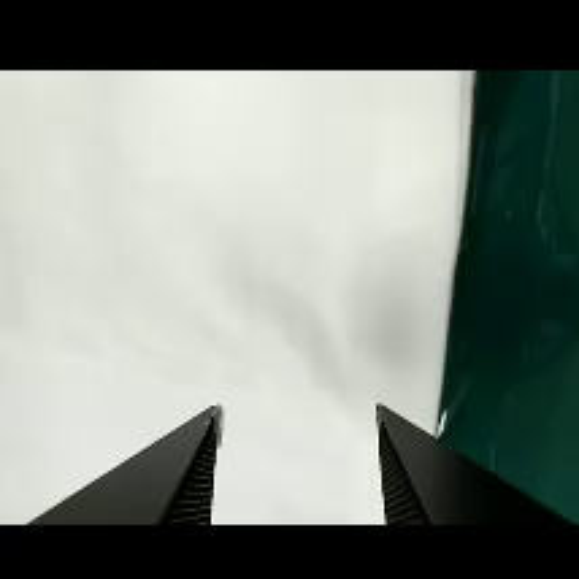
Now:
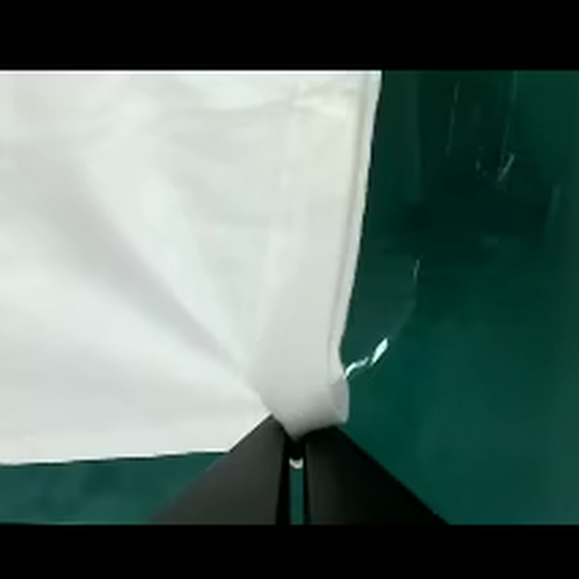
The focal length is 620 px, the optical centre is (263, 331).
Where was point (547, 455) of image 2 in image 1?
out of view
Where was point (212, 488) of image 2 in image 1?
on the gripper
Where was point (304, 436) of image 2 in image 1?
on the gripper
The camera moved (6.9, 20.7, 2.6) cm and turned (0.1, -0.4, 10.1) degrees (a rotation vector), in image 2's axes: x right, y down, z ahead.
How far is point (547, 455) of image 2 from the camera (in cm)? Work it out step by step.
Same point in image 1: out of view, so can't triangulate
Estimated depth ≈ 26.0 cm
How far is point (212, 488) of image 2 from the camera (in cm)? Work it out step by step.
Same point in image 1: it moves with the camera, so can't triangulate
Estimated depth ≈ 11.5 cm
